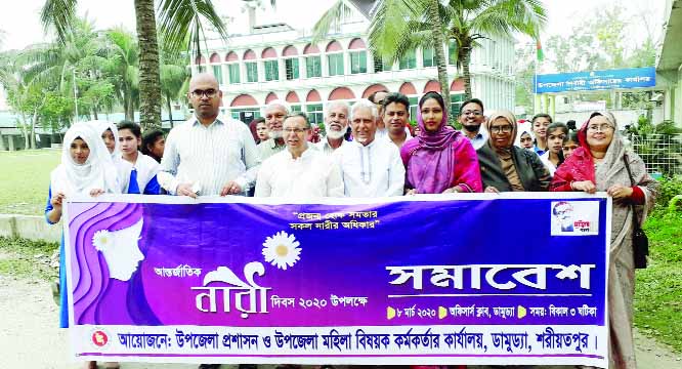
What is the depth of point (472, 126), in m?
4.027
